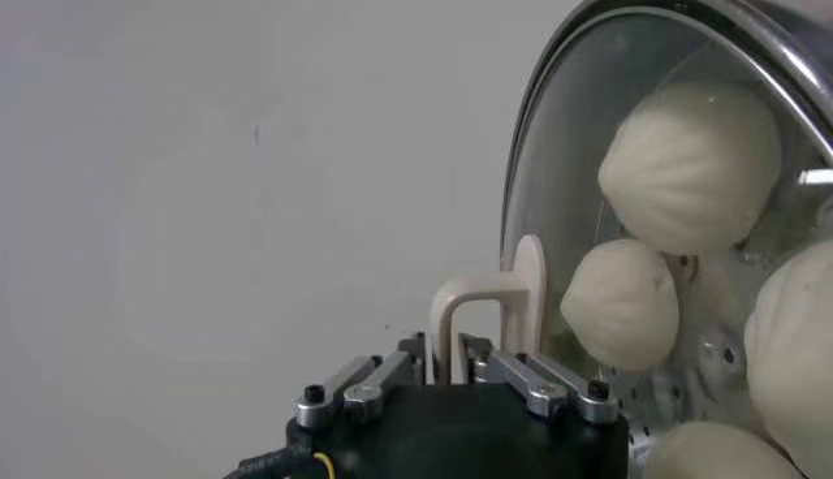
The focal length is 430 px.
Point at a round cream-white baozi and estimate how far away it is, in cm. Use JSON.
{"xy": [788, 339], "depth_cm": 11.4}
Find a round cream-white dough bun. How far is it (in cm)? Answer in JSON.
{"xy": [620, 310], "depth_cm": 23.0}
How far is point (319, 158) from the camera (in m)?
0.481
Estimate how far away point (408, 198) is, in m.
0.493
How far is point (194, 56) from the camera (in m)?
0.459
